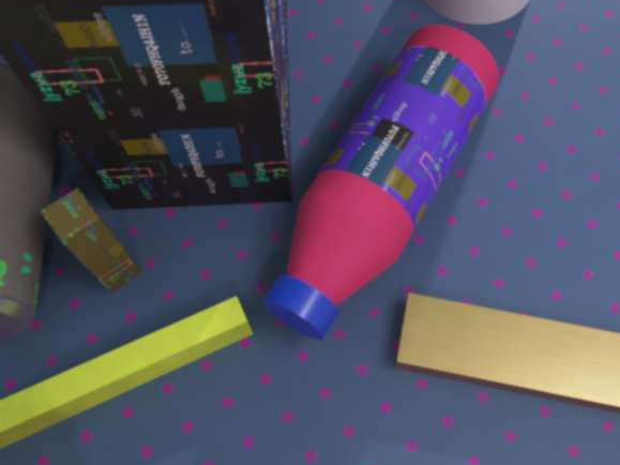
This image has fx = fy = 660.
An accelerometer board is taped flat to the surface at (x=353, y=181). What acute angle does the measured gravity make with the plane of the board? about 80 degrees
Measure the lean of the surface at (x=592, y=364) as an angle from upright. about 90 degrees
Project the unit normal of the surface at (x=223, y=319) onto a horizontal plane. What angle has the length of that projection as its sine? about 0 degrees
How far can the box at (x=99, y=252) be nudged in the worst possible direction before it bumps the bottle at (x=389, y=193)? about 2.6 inches
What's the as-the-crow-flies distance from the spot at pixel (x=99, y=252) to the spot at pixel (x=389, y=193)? about 4.9 inches
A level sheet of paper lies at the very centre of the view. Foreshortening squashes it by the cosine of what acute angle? about 24 degrees
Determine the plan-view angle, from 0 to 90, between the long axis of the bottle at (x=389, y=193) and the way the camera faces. about 36 degrees
